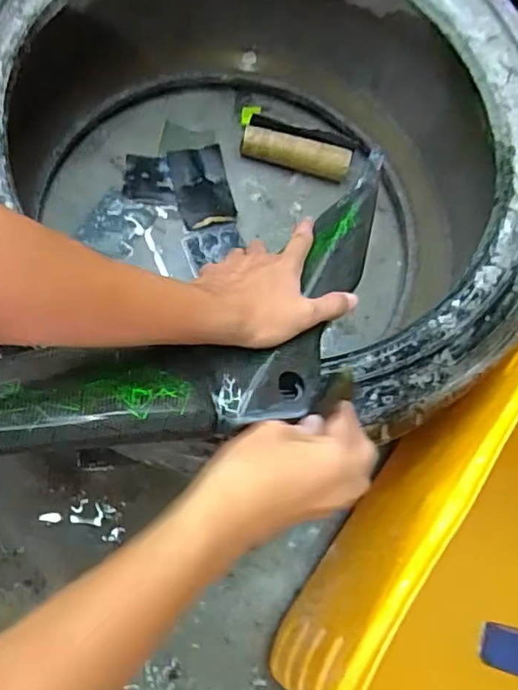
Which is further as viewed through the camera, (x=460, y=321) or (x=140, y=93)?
(x=140, y=93)

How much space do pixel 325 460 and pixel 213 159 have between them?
1.770 feet

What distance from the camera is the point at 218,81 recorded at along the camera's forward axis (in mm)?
821

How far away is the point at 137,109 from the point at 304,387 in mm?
533

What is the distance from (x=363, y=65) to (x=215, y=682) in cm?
75.6

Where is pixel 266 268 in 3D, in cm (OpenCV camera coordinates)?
(0.0, -5.5, 45.4)

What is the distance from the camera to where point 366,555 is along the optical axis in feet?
1.711

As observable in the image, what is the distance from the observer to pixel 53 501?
60.4 cm

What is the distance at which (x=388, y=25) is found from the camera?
76.0 centimetres

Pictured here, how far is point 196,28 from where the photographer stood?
0.799 metres

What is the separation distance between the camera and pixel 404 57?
2.561ft

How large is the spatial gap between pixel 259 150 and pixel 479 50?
10.55 inches

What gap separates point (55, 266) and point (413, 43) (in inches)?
24.72

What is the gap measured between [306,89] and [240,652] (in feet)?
2.322

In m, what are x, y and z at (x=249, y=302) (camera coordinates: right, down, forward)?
(-0.012, -0.028, 0.434)

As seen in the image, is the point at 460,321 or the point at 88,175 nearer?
the point at 460,321

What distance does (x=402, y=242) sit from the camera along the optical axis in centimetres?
80.8

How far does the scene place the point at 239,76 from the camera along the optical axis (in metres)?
0.821

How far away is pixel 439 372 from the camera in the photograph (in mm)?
497

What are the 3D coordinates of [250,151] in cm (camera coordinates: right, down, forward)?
(-2.2, -25.0, 80.4)

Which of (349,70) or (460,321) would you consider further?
(349,70)
